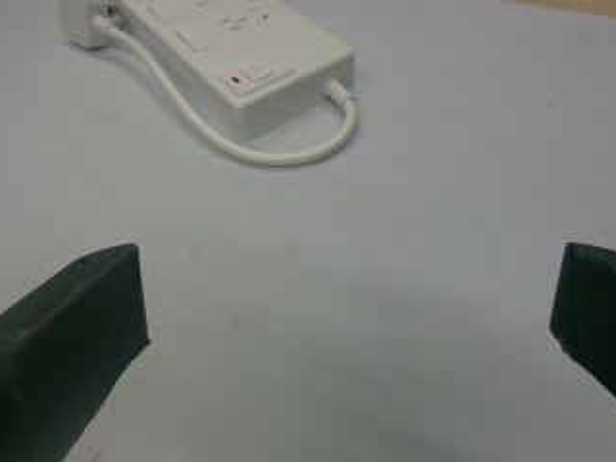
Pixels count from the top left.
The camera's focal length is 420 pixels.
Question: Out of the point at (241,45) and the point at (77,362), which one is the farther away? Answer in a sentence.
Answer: Measured from the camera, the farther of the point at (241,45) and the point at (77,362) is the point at (241,45).

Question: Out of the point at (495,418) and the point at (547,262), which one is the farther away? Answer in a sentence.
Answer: Measured from the camera, the farther of the point at (495,418) and the point at (547,262) is the point at (547,262).

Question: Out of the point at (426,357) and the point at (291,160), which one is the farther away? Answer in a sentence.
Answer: Measured from the camera, the farther of the point at (426,357) and the point at (291,160) is the point at (291,160).

